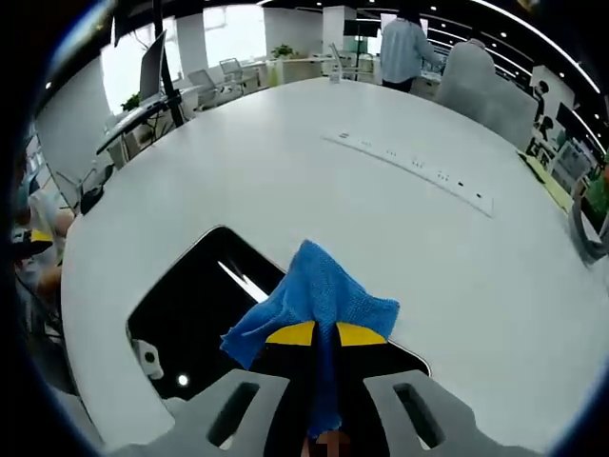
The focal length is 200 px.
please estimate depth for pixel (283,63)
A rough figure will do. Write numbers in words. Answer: Two hundred seventy-five centimetres
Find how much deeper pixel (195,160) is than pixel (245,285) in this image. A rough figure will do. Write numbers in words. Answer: Fourteen centimetres
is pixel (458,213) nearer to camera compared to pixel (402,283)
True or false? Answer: False
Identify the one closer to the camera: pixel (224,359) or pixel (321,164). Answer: Pixel (224,359)
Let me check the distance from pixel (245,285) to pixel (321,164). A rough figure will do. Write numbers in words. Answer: Nineteen centimetres
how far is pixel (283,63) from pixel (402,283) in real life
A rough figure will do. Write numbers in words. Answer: Four hundred twenty centimetres
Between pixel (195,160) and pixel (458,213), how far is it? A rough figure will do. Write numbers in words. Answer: Forty-two centimetres
